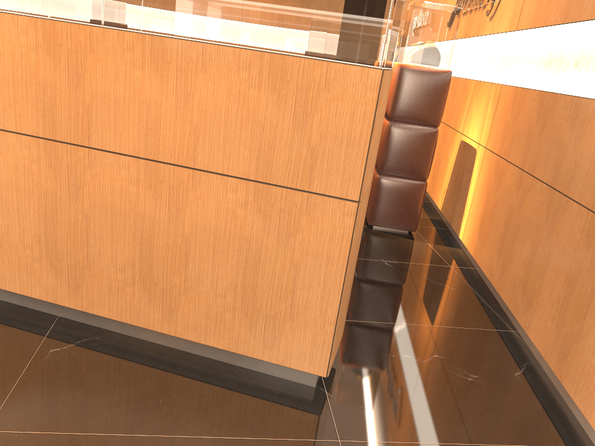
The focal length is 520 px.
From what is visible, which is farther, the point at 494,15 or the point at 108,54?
the point at 494,15

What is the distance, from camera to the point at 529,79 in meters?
3.57

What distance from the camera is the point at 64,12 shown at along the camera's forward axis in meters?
2.15

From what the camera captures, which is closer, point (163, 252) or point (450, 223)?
point (163, 252)

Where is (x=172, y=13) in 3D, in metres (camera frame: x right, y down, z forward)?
(-0.49, -0.83, 2.04)

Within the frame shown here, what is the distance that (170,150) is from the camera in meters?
2.20

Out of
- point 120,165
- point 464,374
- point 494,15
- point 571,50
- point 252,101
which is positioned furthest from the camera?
point 494,15

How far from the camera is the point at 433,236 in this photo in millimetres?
4875

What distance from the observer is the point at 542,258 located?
295 cm

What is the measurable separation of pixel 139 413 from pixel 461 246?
11.2 feet

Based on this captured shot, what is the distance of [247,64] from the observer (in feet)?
6.62

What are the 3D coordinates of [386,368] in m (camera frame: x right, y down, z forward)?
(0.46, 0.75, 2.65)

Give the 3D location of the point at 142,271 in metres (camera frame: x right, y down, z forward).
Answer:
(-0.72, 0.23, 2.40)

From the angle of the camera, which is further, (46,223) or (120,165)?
(46,223)

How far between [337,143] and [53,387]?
155 centimetres

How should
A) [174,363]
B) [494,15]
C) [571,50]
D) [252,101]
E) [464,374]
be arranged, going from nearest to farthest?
[252,101]
[174,363]
[464,374]
[571,50]
[494,15]

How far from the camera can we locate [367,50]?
6.23ft

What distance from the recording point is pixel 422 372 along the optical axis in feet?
8.71

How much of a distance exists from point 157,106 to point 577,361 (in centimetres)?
225

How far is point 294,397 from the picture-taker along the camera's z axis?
91.3 inches

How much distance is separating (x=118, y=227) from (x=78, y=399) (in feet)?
2.48

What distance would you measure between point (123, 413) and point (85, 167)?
3.54ft

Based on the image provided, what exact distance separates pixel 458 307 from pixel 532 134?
1236 millimetres
